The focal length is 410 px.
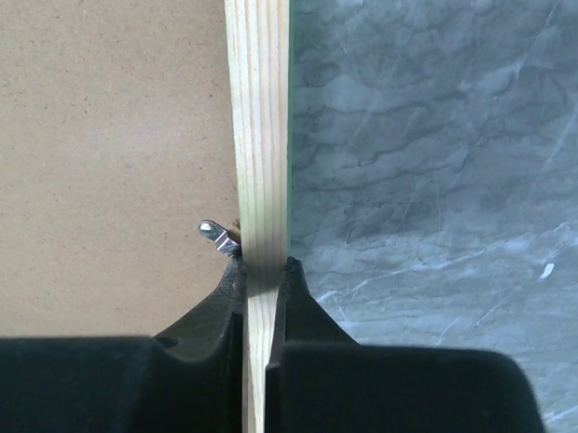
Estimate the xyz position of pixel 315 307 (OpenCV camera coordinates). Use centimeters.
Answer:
(0.6, 2.2, 9.6)

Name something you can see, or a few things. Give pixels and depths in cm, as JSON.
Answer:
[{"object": "small metal turn clip", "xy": [217, 233], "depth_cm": 15.3}]

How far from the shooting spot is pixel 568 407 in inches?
8.34

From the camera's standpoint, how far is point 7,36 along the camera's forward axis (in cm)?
11.5

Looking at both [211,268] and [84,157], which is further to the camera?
[211,268]

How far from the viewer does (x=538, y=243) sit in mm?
150

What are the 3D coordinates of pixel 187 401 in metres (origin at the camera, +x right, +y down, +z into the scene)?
(-0.011, 0.021, 0.045)

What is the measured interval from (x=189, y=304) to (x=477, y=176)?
129 millimetres

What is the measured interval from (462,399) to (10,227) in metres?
0.181

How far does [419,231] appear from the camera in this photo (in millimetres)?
150

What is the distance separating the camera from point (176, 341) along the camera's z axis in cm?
7.4

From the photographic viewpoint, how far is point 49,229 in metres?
0.159

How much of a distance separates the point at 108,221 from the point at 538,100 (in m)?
0.151

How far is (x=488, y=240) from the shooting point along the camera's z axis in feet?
0.494

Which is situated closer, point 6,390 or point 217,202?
point 6,390

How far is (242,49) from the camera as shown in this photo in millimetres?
101

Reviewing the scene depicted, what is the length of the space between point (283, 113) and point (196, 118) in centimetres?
3.4
